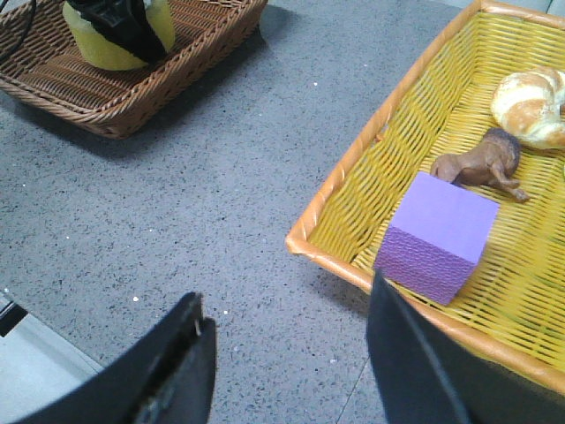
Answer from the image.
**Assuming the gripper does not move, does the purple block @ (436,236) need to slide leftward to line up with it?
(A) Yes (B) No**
A

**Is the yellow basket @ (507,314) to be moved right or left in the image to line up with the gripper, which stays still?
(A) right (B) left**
B

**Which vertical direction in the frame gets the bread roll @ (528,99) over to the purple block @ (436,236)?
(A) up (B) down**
B

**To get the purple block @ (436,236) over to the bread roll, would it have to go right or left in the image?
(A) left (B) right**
B

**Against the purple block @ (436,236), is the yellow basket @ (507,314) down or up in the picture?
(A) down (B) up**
A

